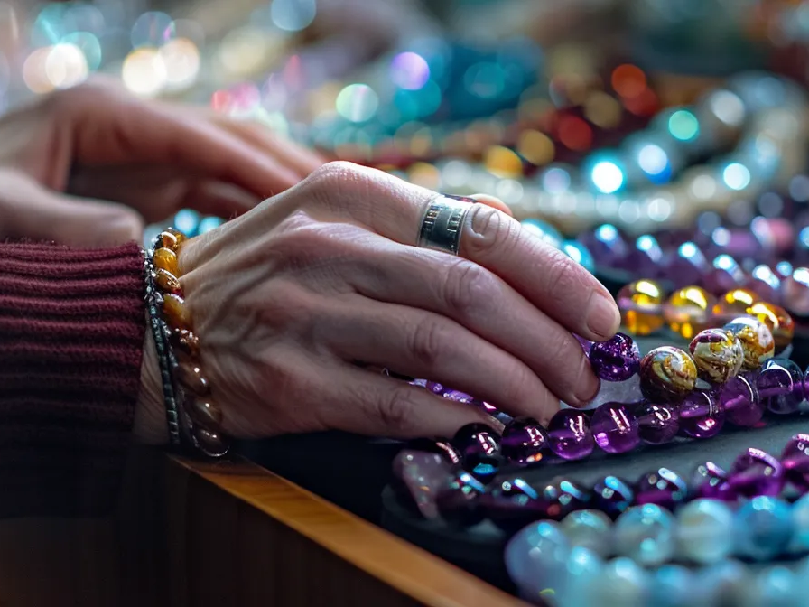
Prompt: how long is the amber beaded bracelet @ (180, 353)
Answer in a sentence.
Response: My estimate is 6.3 centimetres.

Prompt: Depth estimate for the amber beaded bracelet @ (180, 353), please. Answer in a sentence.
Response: That's 55.5 centimetres.

